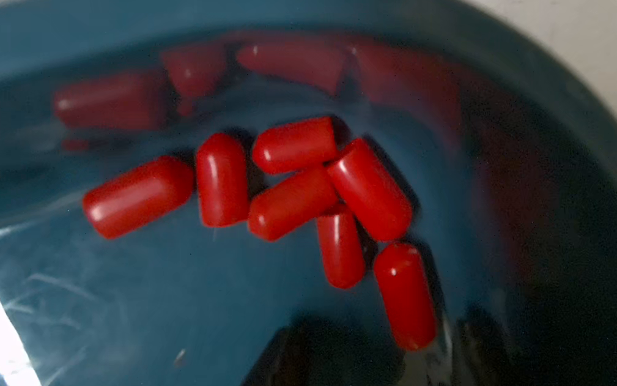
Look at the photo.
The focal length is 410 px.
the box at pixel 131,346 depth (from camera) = 104 mm
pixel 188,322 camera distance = 104 mm
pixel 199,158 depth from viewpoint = 94 mm
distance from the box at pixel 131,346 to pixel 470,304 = 80 mm
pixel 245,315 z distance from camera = 104 mm
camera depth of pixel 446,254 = 104 mm
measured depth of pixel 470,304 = 107 mm
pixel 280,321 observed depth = 105 mm
